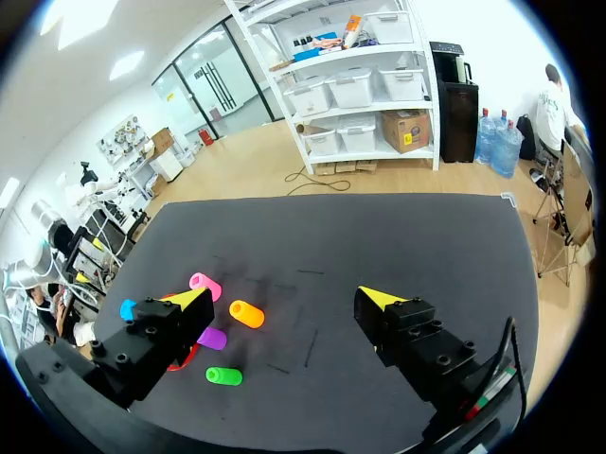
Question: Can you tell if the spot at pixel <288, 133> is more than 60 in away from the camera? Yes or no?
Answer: Yes.

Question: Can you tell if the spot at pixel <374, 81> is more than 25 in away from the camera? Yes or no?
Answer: Yes.

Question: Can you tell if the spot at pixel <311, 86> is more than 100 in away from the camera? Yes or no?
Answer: No.

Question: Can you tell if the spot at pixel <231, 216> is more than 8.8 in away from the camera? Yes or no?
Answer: Yes.

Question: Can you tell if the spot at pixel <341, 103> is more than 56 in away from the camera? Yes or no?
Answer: No.

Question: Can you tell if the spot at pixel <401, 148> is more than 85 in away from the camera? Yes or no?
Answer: No.

